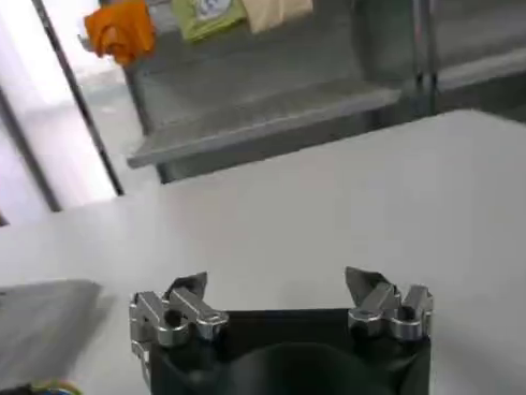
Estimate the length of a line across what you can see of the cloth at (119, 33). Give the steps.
Actual size ≈ 17.8 cm
Opposite edges: (92, 45), (151, 21)
Apparent size = √((151 - 92)² + (45 - 21)²) = 64 px
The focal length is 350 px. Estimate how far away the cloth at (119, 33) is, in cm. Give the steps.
Depth = focal length · actual size / apparent size = 350 · 17.8 / 64 = 97.3 cm
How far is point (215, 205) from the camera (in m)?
0.476
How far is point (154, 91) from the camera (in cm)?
138.5
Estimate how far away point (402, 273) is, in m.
0.293
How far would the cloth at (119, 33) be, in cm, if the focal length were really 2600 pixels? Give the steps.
Depth = focal length · actual size / apparent size = 2600 · 17.8 / 64 = 723.1 cm
